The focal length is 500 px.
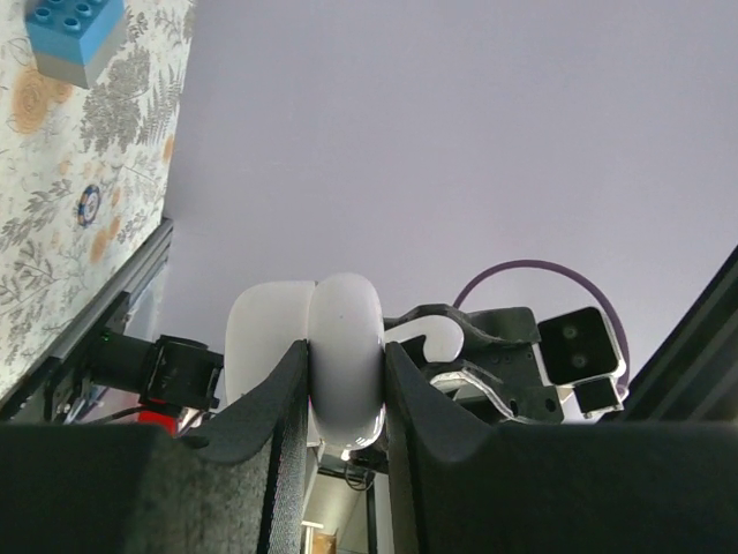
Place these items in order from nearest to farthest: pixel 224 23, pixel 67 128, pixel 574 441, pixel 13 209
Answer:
pixel 574 441, pixel 13 209, pixel 67 128, pixel 224 23

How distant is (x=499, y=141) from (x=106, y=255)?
22.82 inches

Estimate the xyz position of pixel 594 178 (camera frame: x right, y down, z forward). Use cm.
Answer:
(36.4, -15.9, 80.9)

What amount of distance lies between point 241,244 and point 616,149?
629 mm

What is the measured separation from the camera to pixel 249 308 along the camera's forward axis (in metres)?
0.155

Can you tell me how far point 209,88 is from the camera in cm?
72.5

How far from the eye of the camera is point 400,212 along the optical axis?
0.831 meters

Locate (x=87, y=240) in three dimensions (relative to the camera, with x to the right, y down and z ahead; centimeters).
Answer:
(-27.6, -3.5, 47.6)

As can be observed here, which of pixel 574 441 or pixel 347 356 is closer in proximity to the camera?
pixel 574 441

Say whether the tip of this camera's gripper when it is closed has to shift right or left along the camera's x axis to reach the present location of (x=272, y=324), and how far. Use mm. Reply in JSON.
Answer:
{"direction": "left", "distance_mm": 24}

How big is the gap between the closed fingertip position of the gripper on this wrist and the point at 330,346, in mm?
11

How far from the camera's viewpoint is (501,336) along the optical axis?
10.47 inches

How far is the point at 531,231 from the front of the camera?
2.795 feet

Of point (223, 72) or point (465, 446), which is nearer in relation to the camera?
point (465, 446)

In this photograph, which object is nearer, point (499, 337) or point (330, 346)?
point (330, 346)

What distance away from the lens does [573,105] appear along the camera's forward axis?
754 mm

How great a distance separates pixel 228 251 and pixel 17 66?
572 millimetres

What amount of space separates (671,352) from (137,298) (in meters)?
2.375

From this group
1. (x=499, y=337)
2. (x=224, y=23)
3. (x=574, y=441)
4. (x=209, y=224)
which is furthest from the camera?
(x=209, y=224)

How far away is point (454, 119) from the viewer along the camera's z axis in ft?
2.497

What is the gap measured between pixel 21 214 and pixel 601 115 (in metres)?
0.759

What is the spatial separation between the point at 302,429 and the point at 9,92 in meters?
0.305

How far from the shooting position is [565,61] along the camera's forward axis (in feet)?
2.379

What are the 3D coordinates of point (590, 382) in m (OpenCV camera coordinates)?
(0.133, 0.063, 0.298)

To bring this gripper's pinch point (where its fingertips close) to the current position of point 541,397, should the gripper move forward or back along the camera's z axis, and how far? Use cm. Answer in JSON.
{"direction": "forward", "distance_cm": 11.6}

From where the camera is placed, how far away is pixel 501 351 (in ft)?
0.934

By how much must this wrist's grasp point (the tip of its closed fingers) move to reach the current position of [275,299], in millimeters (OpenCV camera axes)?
(-24, -13, 7)
